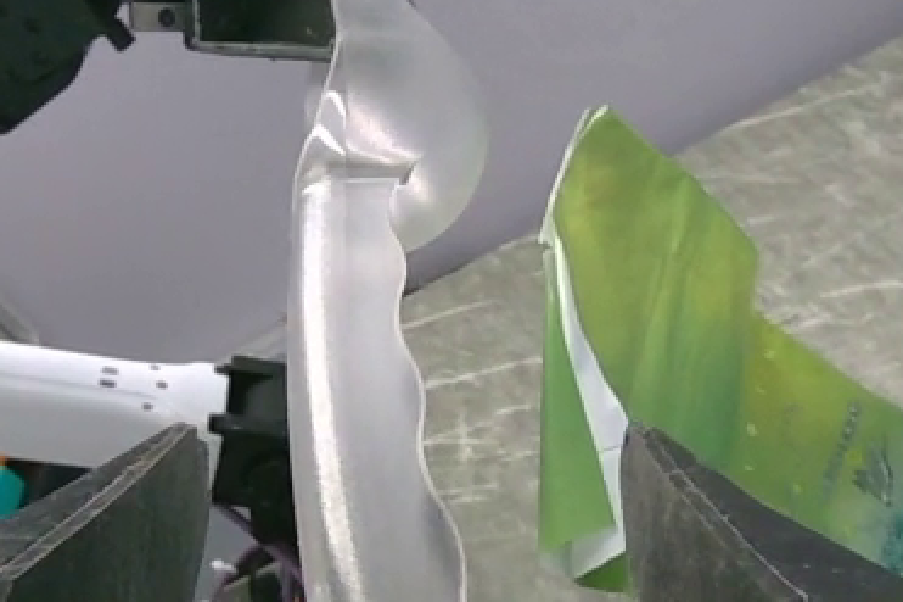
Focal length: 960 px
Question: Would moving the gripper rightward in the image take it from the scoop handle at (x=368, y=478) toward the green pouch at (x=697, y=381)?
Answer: yes

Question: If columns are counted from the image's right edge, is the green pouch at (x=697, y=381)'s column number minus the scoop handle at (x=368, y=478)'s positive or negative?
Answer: negative

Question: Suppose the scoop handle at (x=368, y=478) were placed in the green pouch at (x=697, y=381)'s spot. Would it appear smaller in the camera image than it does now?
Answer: yes

